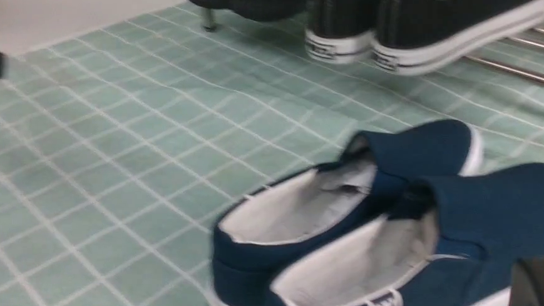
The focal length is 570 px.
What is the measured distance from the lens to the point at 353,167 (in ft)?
1.20

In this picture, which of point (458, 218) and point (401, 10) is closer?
point (458, 218)

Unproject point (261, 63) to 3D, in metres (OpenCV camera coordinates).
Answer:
(-0.012, -0.102, 0.651)

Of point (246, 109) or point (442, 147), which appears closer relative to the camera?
point (442, 147)

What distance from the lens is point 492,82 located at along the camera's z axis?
0.56 m

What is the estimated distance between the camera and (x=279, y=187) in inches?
13.77

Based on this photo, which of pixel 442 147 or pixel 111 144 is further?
pixel 111 144

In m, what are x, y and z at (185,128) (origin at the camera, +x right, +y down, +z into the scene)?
(-0.082, -0.023, 0.550)

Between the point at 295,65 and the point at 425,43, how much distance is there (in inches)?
9.05

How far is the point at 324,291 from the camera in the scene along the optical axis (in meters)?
0.30

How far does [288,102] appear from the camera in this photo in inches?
22.50

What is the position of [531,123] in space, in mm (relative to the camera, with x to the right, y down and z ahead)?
(232, -27, 496)

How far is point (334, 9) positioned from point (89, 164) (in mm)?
252

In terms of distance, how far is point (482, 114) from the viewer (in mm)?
518

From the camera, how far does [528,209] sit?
0.33m

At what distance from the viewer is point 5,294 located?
0.39 m

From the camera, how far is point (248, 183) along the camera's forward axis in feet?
1.54

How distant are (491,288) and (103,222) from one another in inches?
11.25

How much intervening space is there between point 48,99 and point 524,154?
47.6 cm

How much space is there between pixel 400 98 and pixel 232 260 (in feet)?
1.04

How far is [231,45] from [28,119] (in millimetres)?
243
